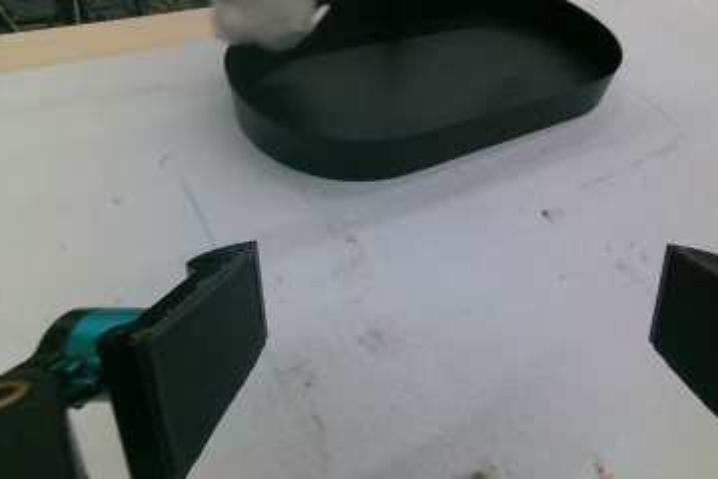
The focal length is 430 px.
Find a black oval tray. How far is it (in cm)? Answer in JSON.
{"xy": [419, 80], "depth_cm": 32.0}
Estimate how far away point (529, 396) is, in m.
0.188
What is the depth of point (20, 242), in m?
0.200
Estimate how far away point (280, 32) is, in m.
0.250
